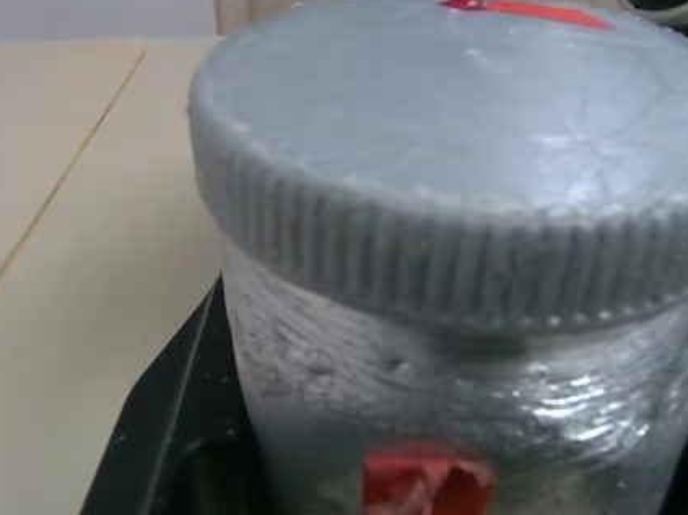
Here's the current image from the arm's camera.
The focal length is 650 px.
Determine whether the spot at (540, 421) or the spot at (5, 265) is closer to the camera. The spot at (540, 421).
Quick one: depth of the spot at (667, 418)? 5.7cm.
what depth is the spot at (117, 444) at 6.2cm.
Compute the depth of the spot at (248, 41) in camera coordinates. 6.1cm.
